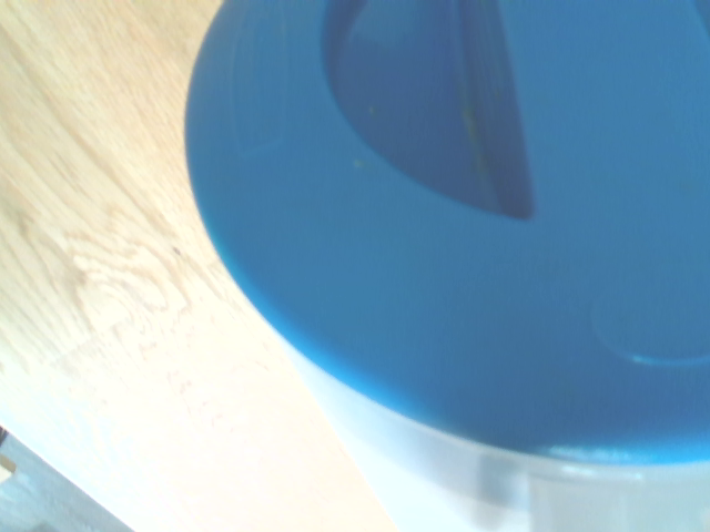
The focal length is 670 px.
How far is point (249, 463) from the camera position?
0.477m

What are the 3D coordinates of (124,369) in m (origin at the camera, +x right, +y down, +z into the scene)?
(-0.142, 0.067, 0.414)

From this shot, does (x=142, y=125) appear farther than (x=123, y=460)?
No

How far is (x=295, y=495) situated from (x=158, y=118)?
0.300 m

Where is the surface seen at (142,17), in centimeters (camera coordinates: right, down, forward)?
(-10.0, -11.4, 31.9)

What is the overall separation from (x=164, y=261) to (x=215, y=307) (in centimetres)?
4.3

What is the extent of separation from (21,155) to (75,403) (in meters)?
0.164

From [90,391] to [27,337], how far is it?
5.3cm

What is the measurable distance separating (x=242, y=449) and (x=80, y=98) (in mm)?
258

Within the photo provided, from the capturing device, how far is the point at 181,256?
38.2cm

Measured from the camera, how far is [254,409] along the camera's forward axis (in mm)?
450

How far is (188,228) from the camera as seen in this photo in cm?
37.4

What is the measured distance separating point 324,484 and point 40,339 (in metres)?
0.228

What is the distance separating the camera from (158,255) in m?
0.379

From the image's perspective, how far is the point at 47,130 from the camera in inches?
13.14

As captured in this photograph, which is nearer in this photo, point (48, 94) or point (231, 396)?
point (48, 94)

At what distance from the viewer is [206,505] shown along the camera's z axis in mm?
490

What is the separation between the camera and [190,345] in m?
0.414

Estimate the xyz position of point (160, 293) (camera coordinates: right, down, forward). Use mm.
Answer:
(-114, 19, 391)

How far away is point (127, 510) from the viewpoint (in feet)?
1.565

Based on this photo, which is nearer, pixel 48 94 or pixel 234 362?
pixel 48 94
